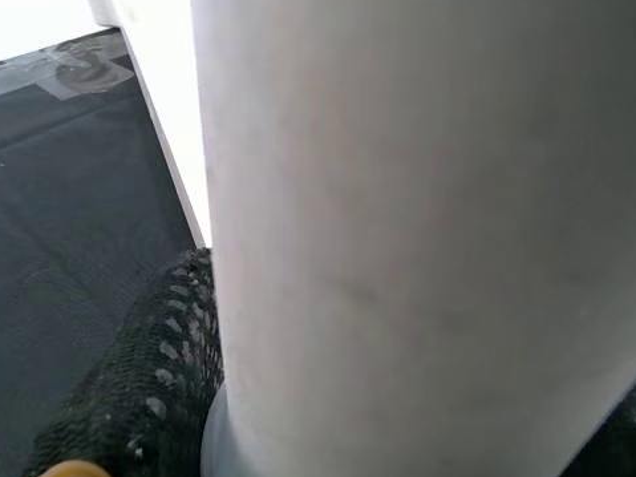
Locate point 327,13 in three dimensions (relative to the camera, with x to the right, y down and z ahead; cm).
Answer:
(0.1, -1.9, 4.4)

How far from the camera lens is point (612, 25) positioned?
0.140 ft

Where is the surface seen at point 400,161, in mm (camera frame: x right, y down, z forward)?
(7, -7, 46)

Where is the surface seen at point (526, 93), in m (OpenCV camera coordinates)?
(0.017, -0.012, 0.043)

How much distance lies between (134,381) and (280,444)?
0.02m

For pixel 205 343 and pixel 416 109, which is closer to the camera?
pixel 416 109

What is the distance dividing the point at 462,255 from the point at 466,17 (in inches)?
0.79

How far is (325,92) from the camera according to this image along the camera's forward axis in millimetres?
46

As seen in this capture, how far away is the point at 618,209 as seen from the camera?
4.6cm

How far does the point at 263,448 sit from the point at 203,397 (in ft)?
0.04

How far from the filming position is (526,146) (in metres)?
0.04

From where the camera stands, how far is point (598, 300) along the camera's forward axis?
51mm

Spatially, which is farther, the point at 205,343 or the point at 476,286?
the point at 205,343

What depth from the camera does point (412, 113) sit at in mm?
44

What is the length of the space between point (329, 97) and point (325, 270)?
0.054ft

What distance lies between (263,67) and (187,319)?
0.04m

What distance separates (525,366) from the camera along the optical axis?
0.05 metres

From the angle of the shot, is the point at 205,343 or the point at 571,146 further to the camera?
the point at 205,343

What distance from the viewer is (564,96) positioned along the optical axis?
4.3 cm

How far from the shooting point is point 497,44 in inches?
1.68
